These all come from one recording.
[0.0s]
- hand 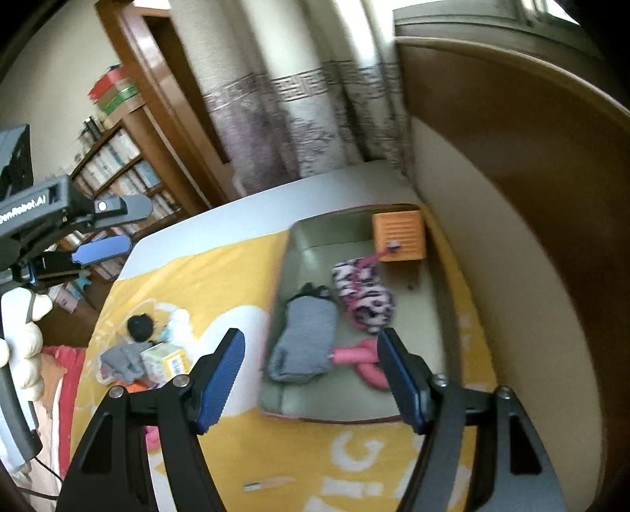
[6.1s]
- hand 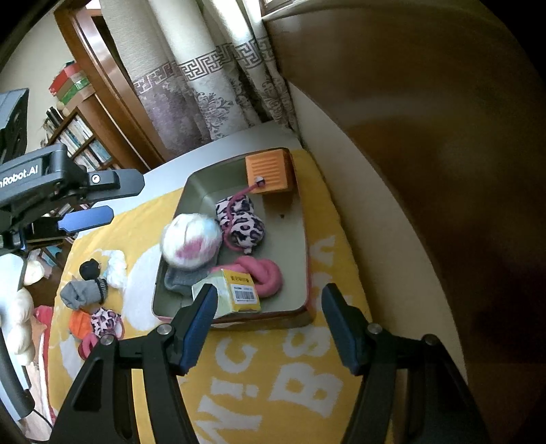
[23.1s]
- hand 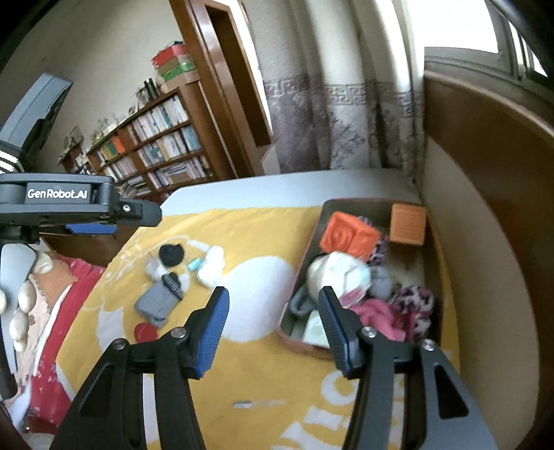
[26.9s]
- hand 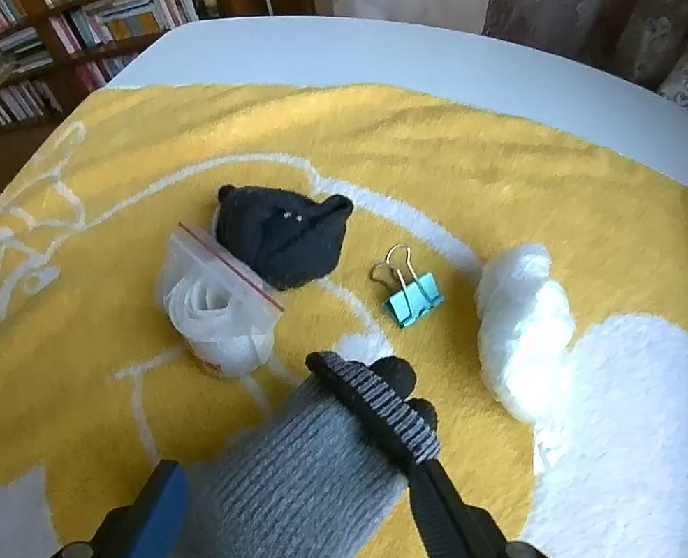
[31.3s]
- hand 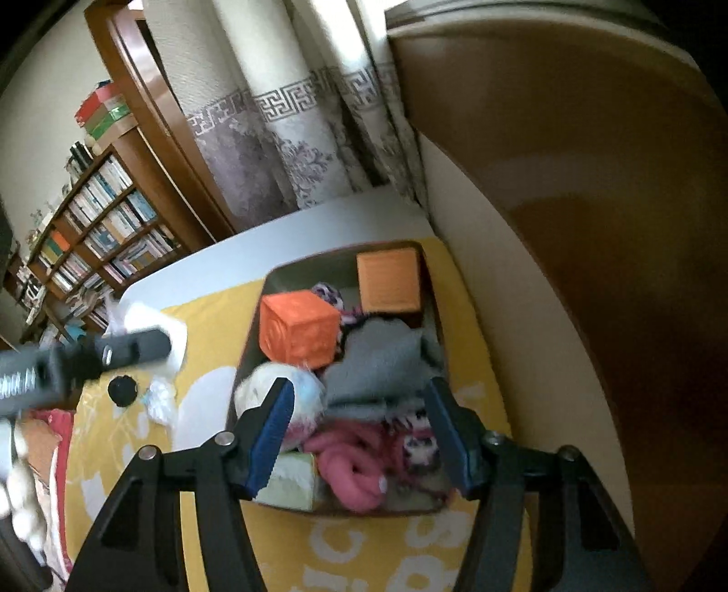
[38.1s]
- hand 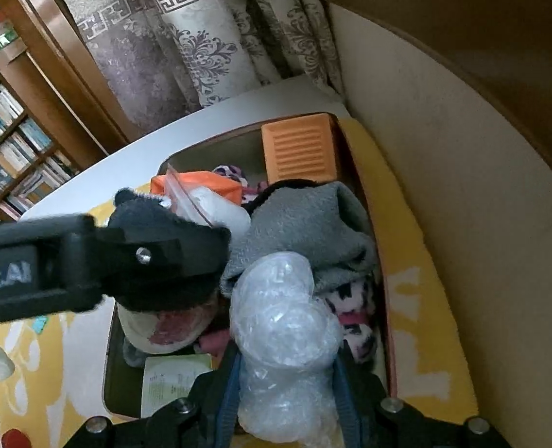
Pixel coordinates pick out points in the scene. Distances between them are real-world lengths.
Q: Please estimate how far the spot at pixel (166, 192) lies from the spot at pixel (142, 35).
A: Around 451 mm, point to point.
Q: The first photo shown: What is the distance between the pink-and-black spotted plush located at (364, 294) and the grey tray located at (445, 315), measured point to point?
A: Around 94 mm.
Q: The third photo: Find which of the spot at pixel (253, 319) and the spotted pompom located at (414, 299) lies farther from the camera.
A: The more distant is the spot at pixel (253, 319).
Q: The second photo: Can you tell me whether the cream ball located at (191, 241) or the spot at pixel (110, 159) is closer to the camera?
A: That's the cream ball located at (191, 241).
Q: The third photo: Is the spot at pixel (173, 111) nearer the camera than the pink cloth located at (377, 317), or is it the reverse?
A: Pretty sure it's the pink cloth located at (377, 317).
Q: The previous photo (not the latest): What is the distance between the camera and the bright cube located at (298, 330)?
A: Close to 213 mm.
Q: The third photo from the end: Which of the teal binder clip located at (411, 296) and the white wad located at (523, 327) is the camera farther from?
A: The teal binder clip is more distant.
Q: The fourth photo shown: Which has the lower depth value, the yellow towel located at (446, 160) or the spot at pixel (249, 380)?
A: That would be the spot at pixel (249, 380).
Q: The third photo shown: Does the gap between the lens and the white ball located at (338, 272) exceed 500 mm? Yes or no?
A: no
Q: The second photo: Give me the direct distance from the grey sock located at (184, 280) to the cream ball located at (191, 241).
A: Around 55 mm, point to point.
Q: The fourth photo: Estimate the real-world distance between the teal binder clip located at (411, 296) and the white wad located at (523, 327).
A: It's about 54 mm.
